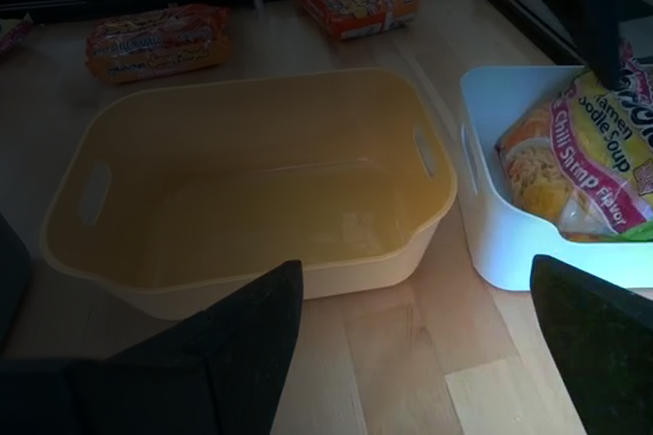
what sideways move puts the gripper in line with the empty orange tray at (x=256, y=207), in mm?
left 99
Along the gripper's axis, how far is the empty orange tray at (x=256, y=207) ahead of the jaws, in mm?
183
